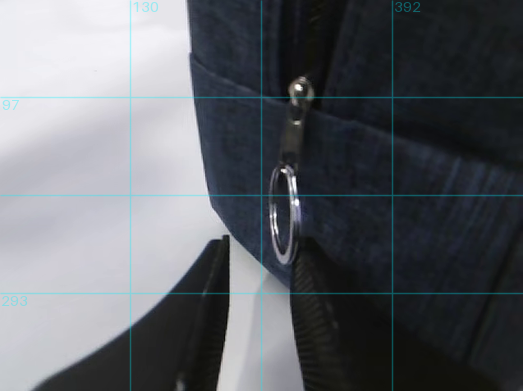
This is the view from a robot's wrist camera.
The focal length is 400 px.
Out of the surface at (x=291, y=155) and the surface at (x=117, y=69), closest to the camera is the surface at (x=291, y=155).
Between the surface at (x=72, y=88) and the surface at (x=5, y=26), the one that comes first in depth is the surface at (x=72, y=88).
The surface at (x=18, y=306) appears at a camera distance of 17 cm.
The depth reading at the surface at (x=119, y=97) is 30 cm.
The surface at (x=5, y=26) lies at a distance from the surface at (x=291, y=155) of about 45 cm.
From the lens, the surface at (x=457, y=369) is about 6 cm away.
